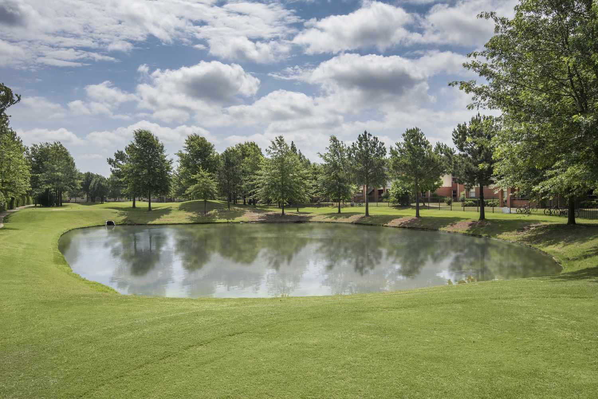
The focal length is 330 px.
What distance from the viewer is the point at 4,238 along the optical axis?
22562mm

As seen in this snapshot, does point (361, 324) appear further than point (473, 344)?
Yes

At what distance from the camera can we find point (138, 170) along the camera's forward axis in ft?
190

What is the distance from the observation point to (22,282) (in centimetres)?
1231

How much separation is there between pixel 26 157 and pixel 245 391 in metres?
75.7

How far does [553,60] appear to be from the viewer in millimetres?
13750

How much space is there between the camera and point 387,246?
27344 millimetres

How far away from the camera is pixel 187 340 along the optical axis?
656cm

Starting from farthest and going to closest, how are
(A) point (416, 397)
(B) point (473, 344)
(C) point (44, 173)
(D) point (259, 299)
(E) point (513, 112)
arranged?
(C) point (44, 173)
(E) point (513, 112)
(D) point (259, 299)
(B) point (473, 344)
(A) point (416, 397)

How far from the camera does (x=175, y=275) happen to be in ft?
58.0

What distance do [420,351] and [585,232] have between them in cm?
2511

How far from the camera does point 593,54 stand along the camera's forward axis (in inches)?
451

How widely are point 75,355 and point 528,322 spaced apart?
9.05 meters

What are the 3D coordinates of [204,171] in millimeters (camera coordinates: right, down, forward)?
(-15946, -4652, 56188)

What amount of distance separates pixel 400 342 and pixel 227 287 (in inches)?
415

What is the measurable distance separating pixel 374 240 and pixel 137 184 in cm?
4421

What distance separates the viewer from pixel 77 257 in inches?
899

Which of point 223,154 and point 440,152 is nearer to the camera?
point 440,152

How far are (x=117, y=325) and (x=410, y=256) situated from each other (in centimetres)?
1898

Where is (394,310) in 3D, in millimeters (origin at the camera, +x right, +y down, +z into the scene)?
(2409, 2807, 8383)

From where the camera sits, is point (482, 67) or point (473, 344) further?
point (482, 67)

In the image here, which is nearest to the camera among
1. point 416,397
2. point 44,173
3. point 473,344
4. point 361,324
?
point 416,397

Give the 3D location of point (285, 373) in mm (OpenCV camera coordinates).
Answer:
(-211, 2757, 5258)
